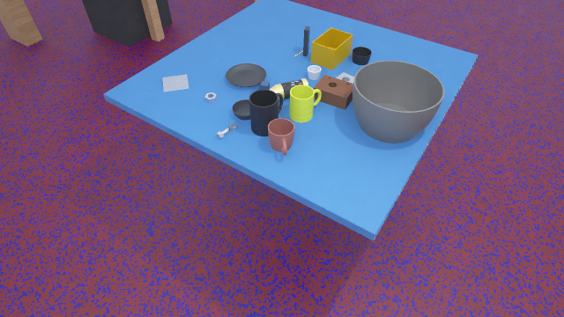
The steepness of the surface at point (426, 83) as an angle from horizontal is 86 deg.
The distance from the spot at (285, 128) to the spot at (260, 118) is 3 inches.
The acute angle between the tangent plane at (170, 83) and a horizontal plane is 12 deg.
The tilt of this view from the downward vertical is 44 deg.
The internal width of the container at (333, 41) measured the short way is 3 inches.
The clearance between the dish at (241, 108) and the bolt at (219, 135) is 1 inch.
